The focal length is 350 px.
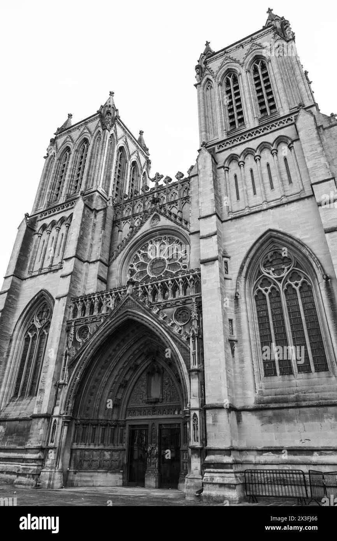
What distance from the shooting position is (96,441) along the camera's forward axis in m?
16.1

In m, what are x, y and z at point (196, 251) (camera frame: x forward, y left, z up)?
(18.02, -1.44, 0.97)

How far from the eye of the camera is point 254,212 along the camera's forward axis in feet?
56.0

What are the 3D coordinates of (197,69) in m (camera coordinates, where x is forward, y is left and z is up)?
(26.22, -2.13, 14.93)

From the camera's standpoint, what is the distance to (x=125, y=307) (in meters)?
16.7

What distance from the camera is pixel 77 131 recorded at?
104 feet

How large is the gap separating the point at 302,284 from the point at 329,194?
399cm

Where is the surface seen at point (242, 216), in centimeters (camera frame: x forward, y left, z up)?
(1733, -365, 267)

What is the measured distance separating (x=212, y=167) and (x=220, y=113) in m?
5.86

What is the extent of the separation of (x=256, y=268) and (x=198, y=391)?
6.06 metres

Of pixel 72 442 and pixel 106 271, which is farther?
pixel 106 271

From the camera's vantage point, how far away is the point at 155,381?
17.2 m

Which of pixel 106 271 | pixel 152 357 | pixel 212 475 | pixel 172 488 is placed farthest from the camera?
pixel 106 271

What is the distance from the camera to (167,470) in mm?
15203

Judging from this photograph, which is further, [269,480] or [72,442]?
[72,442]

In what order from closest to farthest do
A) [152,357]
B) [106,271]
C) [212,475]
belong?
[212,475] → [152,357] → [106,271]

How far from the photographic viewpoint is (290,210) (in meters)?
16.0

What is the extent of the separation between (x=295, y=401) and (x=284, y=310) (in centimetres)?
358

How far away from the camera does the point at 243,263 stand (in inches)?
629

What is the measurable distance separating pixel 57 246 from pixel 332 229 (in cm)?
1750

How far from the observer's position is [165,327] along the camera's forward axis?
595 inches

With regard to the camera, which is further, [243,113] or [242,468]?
[243,113]
